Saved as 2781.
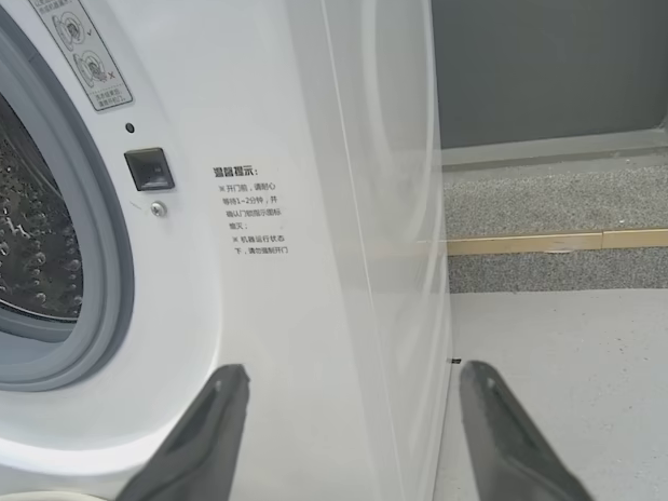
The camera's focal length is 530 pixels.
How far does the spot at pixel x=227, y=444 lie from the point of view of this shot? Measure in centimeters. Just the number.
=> 9.1
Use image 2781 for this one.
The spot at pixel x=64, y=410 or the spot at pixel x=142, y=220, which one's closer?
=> spot at pixel x=142, y=220
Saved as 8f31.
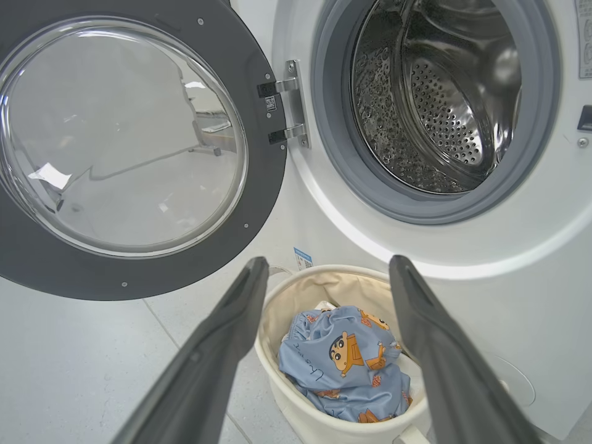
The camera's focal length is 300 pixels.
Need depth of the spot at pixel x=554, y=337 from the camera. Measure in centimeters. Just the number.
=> 33.1
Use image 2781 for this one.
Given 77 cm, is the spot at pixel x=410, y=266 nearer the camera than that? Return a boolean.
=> True
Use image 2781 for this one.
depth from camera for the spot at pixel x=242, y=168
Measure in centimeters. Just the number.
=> 26.3
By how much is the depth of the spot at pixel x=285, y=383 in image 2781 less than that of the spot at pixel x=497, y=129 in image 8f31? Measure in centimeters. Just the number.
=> 26.1
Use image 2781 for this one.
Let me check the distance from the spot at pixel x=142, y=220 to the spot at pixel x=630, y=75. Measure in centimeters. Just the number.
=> 105.5
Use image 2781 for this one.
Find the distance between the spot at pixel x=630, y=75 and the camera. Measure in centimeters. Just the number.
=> 104.8
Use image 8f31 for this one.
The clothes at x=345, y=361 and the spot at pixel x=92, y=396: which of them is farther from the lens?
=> spot at pixel x=92, y=396
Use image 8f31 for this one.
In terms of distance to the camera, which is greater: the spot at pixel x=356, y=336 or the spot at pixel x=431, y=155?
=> spot at pixel x=431, y=155
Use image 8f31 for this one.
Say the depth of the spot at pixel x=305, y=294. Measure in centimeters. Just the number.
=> 57.6
